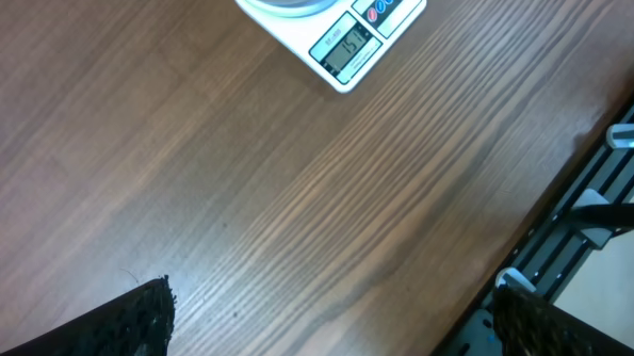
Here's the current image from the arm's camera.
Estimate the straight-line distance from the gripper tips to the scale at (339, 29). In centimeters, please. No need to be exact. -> 34
